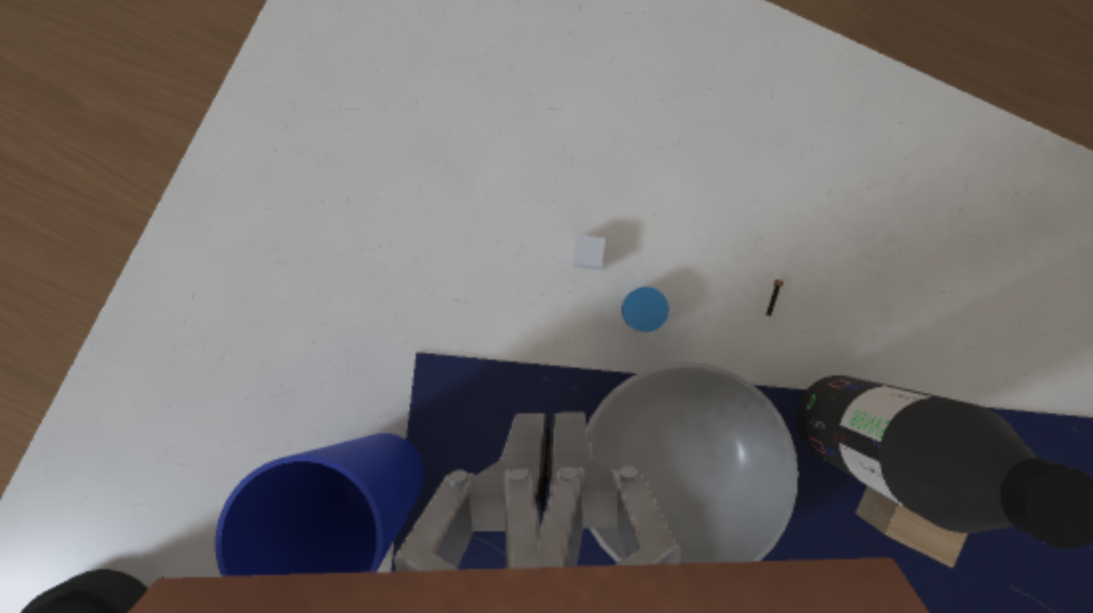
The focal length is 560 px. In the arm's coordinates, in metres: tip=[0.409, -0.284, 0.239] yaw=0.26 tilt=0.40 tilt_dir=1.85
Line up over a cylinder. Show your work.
Cylinder: at (644, 310)
Where the gripper would land: (570, 366)
Error right in the image ≈ 0.051 m
Error up in the image ≈ 0.039 m
Image right, in the arm's axes = (cos(yaw), sin(yaw)) = (cos(0.26), sin(0.26)) = (0.966, 0.257)
Image up, in the arm's axes = (-sin(yaw), cos(yaw)) = (-0.257, 0.966)
Move = error right × image right + error up × image up = 0.051 × (0.966, 0.257) + 0.039 × (-0.257, 0.966) = (0.039, 0.051) m
New position = tip + move = (0.409, -0.284) + (0.039, 0.051) = (0.448, -0.233) m
Length of the move = √(0.039² + 0.051²) = 0.064 m
Already lined up (within 0.02 m)? 0.064 ≥ 0.02, so no
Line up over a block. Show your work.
Block: at (588, 252)
Where the gripper would land: (570, 366)
Error right in the image ≈ 0.014 m
Error up in the image ≈ 0.080 m
Image right, in the arm's axes = (cos(yaw), sin(yaw)) = (cos(0.26), sin(0.26)) = (0.966, 0.257)
Image up, in the arm's axes = (-sin(yaw), cos(yaw)) = (-0.257, 0.966)
Move = error right × image right + error up × image up = 0.014 × (0.966, 0.257) + 0.080 × (-0.257, 0.966) = (-0.007, 0.081) m
New position = tip + move = (0.409, -0.284) + (-0.007, 0.081) = (0.402, -0.203) m
Length of the move = √((-0.007)² + 0.081²) = 0.081 m
Already lined up (within 0.02 m)? 0.081 ≥ 0.02, so no
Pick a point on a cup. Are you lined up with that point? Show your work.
Cup: at (320, 510)
Where the gripper would land: (570, 366)
Error right in the image ≈ -0.159 m
Error up in the image ≈ -0.084 m
Image right, in the arm's axes = (cos(yaw), sin(yaw)) = (cos(0.26), sin(0.26)) = (0.966, 0.257)
Image up, in the arm's axes = (-sin(yaw), cos(yaw)) = (-0.257, 0.966)
Move = error right × image right + error up × image up = -0.159 × (0.966, 0.257) + (-0.084) × (-0.257, 0.966) = (-0.132, -0.122) m
New position = tip + move = (0.409, -0.284) + (-0.132, -0.122) = (0.277, -0.406) m
Length of the move = √((-0.132)² + (-0.122)²) = 0.180 m
Lined up (within 0.02 m)? 0.180 ≥ 0.02, so no
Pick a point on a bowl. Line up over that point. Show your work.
Bowl: at (702, 460)
Where the gripper would land: (570, 366)
Error right in the image ≈ 0.090 m
Error up in the image ≈ -0.065 m
Image right, in the arm's axes = (cos(yaw), sin(yaw)) = (cos(0.26), sin(0.26)) = (0.966, 0.257)
Image up, in the arm's axes = (-sin(yaw), cos(yaw)) = (-0.257, 0.966)
Move = error right × image right + error up × image up = 0.090 × (0.966, 0.257) + (-0.065) × (-0.257, 0.966) = (0.104, -0.040) m
New position = tip + move = (0.409, -0.284) + (0.104, -0.040) = (0.513, -0.324) m
Length of the move = √(0.104² + (-0.040)²) = 0.111 m
Already lined up (within 0.02 m)? 0.111 ≥ 0.02, so no
